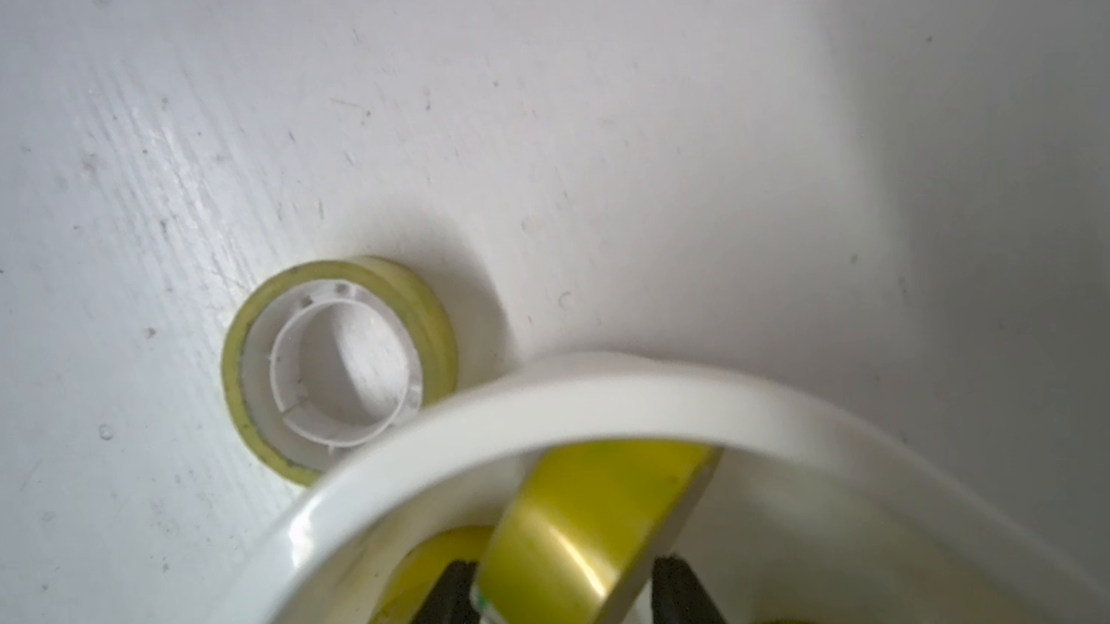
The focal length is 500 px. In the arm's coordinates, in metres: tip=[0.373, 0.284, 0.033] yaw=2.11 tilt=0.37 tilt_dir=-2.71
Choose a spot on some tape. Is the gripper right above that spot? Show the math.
Tape: at (303, 414)
Where the gripper would land: (560, 520)
Gap right in the picture: about -0.055 m
Gap up in the picture: about 0.026 m
Picture right, in the arm's axes = (cos(yaw), sin(yaw)) = (cos(2.11), sin(2.11)) = (-0.513, 0.858)
Picture up, in the arm's axes = (-sin(yaw), cos(yaw)) = (-0.858, -0.513)
Move = gap right * picture right + gap up * picture up = -0.055 * (-0.513, 0.858) + 0.026 * (-0.858, -0.513) = (0.006, -0.061) m
Goal = tip + move = (0.373, 0.284) + (0.006, -0.061) = (0.379, 0.223) m
Distance to move = sqrt(0.006^2 + (-0.061)^2) = 0.061 m
Lined up (within 0.02 m)? 0.061 >= 0.02, so no
